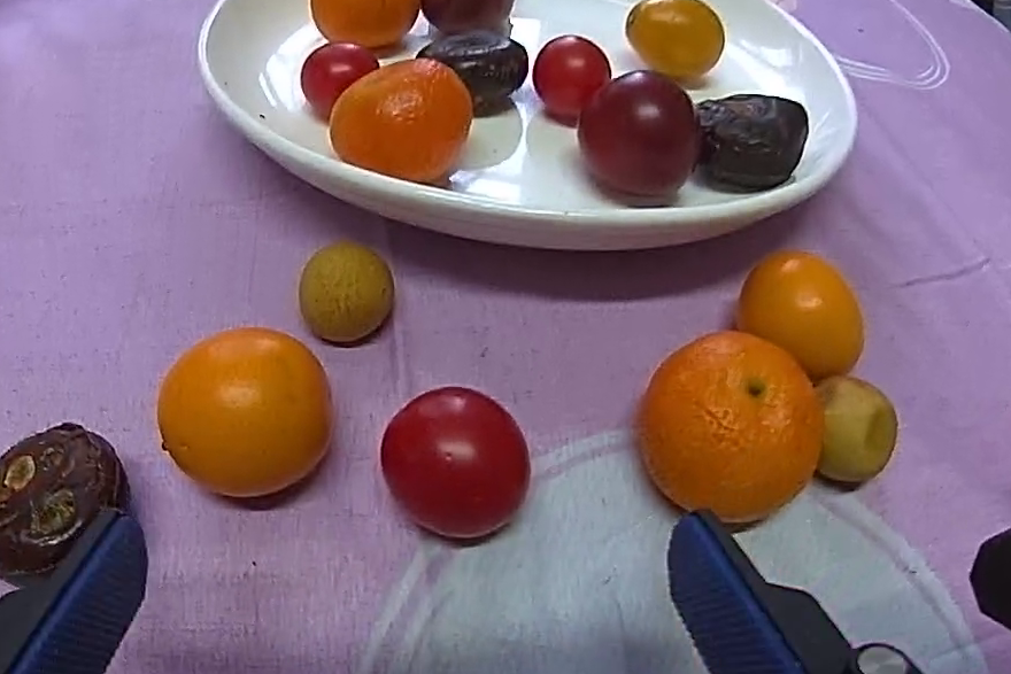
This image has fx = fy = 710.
If paper is unrolled rightward across the image from beyond both, which of the red tomato at <457, 457> or the dark brown fruit at <48, 488> vanishes under it first? Answer in JSON. Answer: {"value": "the dark brown fruit"}
If a marble started at the dark brown fruit at <48, 488> and rolled straight toward the left edge of the photo, would it cross the photo's centre line? Answer in JSON. Answer: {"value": "no"}
To list the orange at <732, 421> ahead of the red tomato at <457, 457> when naming things across the image from one edge to the other, which edge, right or left, do you begin at? Answer in JSON. Answer: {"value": "right"}
